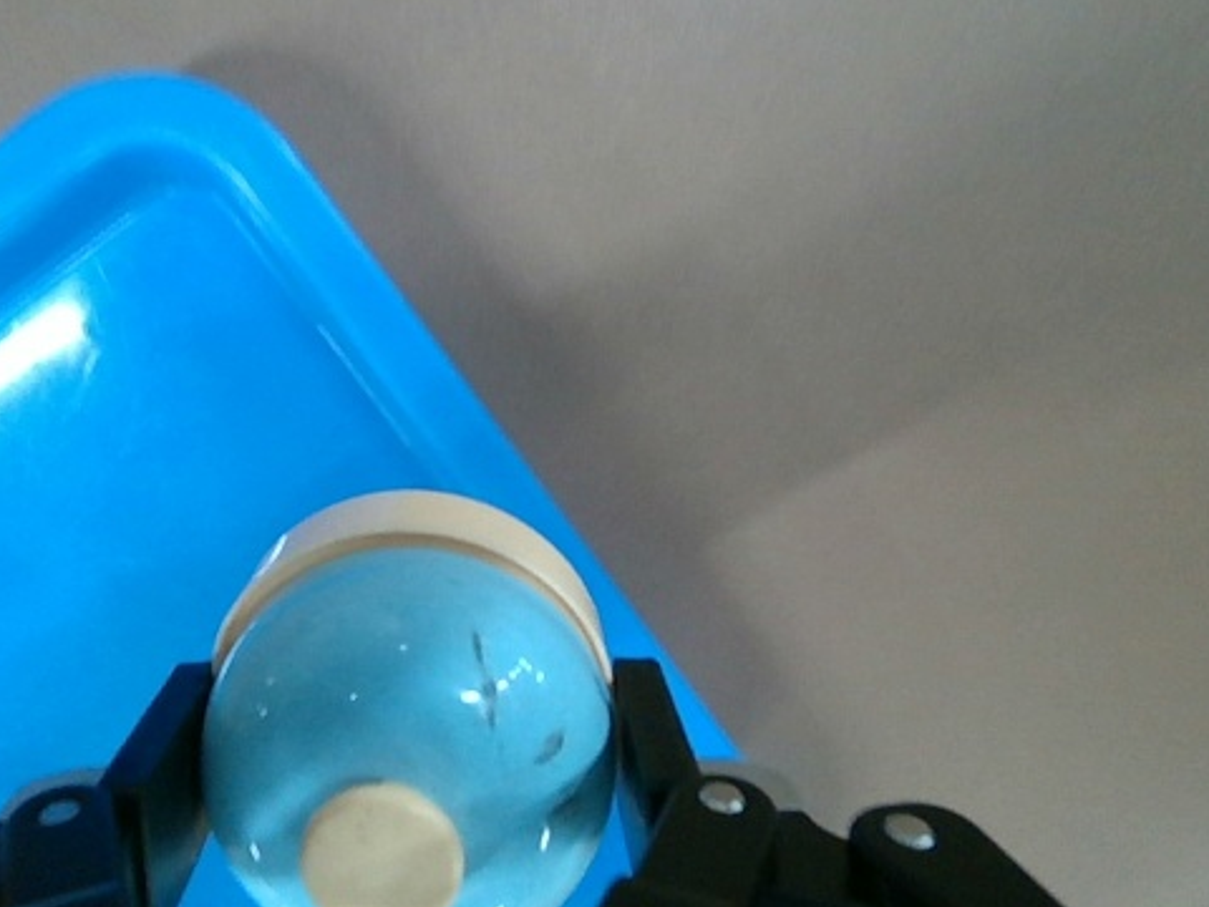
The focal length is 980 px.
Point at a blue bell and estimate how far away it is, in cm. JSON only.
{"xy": [411, 731], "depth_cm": 12.0}
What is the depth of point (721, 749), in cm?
21.9
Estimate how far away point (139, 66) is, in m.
0.216
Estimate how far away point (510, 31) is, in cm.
21.6
